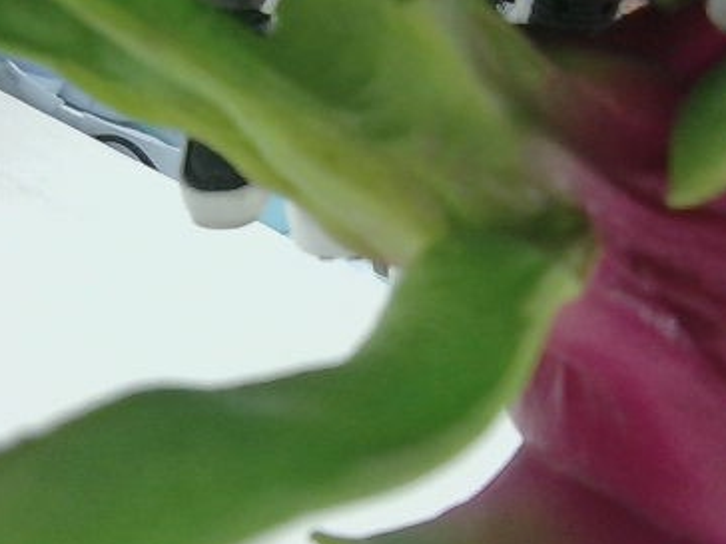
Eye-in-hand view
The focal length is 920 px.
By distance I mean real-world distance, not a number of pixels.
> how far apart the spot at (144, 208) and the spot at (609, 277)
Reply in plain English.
431 mm
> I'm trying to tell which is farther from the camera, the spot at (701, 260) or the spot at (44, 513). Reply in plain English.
the spot at (701, 260)
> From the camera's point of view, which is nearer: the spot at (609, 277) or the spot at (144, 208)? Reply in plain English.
The spot at (609, 277) is closest.
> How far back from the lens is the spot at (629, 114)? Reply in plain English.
The camera is 105 mm from the spot at (629, 114).
